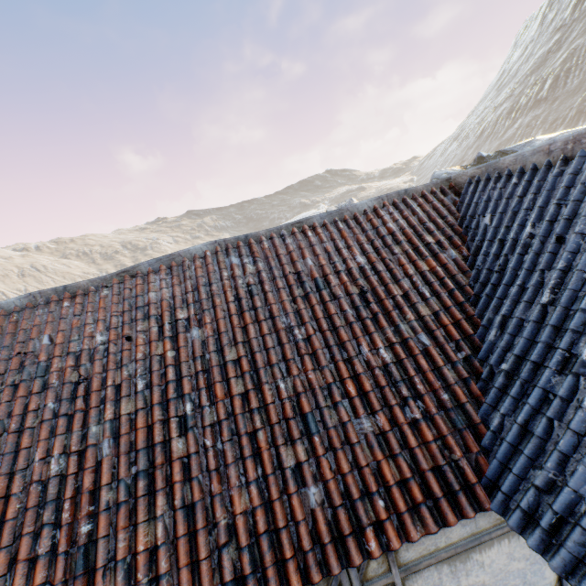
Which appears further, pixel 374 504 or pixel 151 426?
pixel 151 426

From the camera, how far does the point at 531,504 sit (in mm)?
2436

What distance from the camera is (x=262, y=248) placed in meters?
4.80

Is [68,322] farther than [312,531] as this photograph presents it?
Yes

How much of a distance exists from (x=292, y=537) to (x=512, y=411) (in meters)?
2.44

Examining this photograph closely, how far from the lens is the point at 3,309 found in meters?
4.47

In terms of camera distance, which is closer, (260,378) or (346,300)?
(260,378)

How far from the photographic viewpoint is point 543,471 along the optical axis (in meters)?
2.44

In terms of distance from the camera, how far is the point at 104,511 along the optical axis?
2.92 m

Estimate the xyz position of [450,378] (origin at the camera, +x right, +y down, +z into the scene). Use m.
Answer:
(1.82, 0.98, 3.37)

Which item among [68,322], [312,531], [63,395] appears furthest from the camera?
[68,322]

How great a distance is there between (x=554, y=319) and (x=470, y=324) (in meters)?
0.97

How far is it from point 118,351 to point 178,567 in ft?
8.30

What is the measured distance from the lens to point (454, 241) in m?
4.52

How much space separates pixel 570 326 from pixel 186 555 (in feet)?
13.5

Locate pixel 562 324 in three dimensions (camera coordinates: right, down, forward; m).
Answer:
(2.59, 0.30, 2.81)

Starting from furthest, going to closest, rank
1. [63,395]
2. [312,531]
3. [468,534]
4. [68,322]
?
[68,322]
[63,395]
[468,534]
[312,531]

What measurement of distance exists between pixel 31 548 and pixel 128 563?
3.31 feet

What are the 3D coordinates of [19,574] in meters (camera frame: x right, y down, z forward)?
(-2.52, 2.59, 2.70)

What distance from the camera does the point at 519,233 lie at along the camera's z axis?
3.65 meters

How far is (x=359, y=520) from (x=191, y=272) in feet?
12.5

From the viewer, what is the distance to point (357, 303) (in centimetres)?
403

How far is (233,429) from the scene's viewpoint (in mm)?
3289
